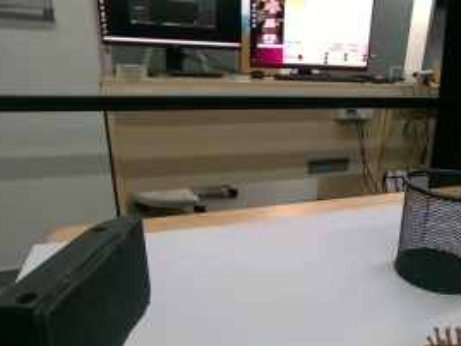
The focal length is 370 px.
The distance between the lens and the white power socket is 1656 millimeters.
